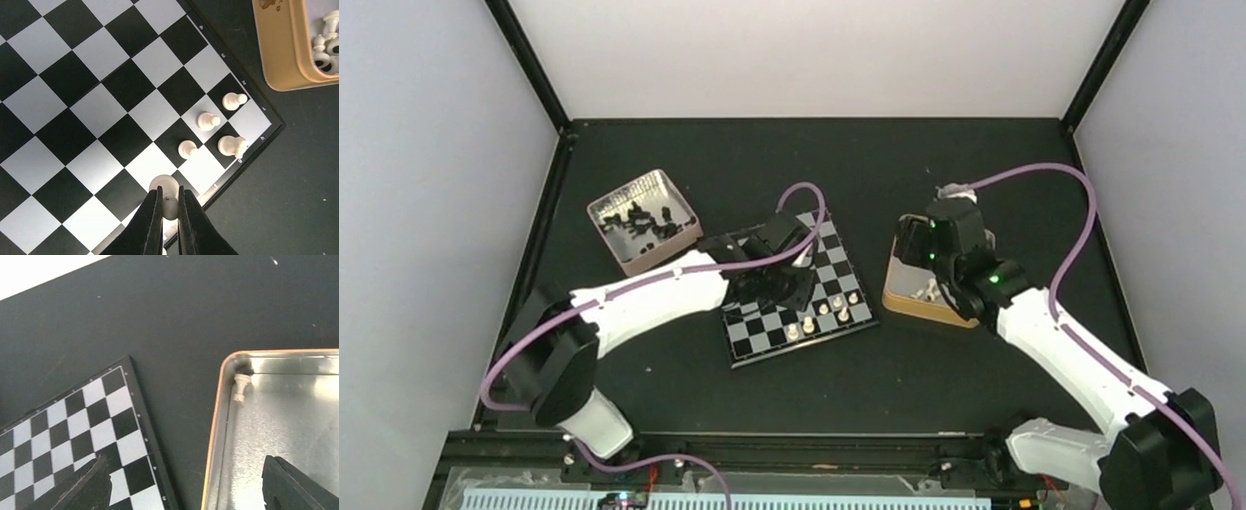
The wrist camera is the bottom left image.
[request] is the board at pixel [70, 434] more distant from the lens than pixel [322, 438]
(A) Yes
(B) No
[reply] A
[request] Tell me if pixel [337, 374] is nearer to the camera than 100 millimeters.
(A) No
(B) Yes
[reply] A
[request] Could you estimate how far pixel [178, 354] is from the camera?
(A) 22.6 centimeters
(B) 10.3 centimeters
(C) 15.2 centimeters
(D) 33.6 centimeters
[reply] D
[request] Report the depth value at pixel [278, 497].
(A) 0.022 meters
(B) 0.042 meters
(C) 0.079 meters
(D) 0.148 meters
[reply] C
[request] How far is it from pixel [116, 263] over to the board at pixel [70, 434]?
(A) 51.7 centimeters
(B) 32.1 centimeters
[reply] B
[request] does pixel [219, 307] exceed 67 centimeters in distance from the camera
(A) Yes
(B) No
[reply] B
